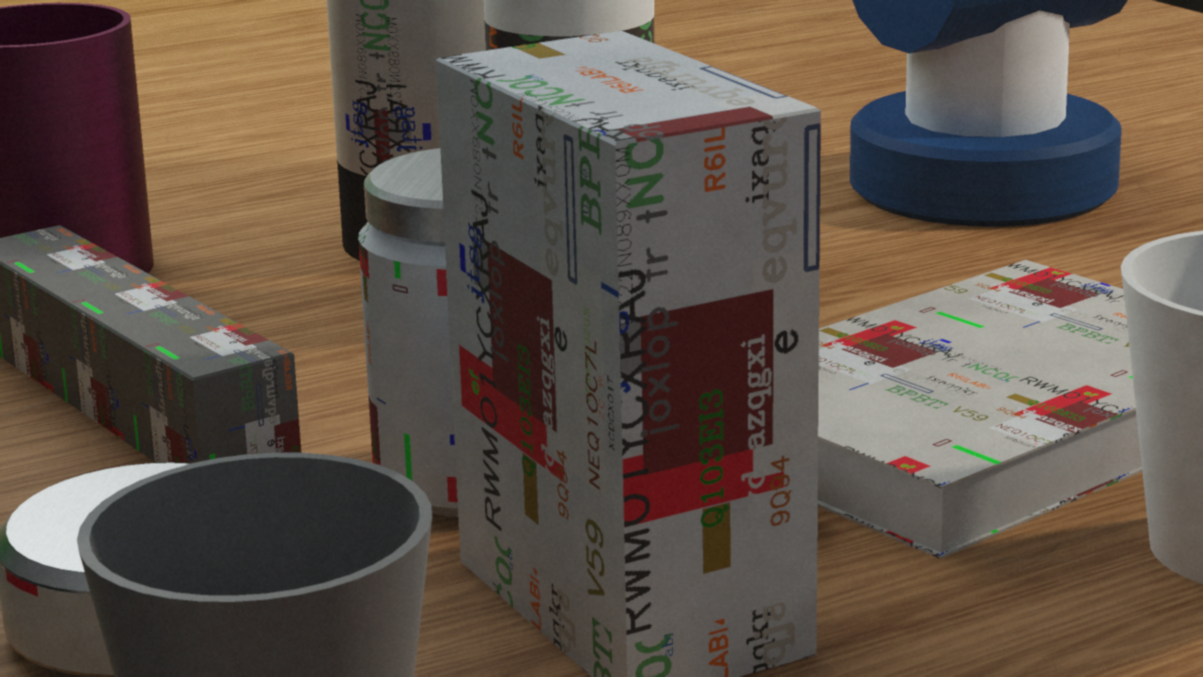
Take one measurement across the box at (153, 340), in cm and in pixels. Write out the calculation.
Physical size ≈ 5.6 cm
Endpoints: (105, 428), (180, 292)
Size in pixels = √((180 - 105)² + (428 - 292)²) = 155 px
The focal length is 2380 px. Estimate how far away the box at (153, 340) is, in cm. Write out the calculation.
Distance = focal length · physical size / size in pixels = 2380 · 5.6 / 155 = 86.0 cm
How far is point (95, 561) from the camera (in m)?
0.559
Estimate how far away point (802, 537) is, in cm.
66.8
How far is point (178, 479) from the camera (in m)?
0.608
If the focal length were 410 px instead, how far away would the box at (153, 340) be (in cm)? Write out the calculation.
Distance = focal length · physical size / size in pixels = 410 · 5.6 / 155 = 14.8 cm
